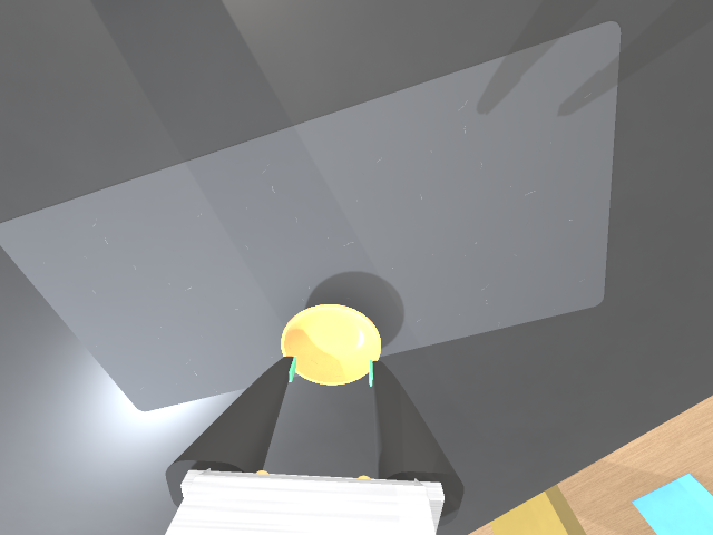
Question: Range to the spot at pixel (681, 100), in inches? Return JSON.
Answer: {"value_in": 9.0}

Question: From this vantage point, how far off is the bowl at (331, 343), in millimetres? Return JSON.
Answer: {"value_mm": 316}

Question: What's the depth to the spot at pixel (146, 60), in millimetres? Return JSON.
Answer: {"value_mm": 216}

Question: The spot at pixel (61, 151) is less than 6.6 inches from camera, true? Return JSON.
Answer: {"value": false}

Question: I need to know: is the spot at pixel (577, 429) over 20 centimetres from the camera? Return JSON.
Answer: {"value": true}

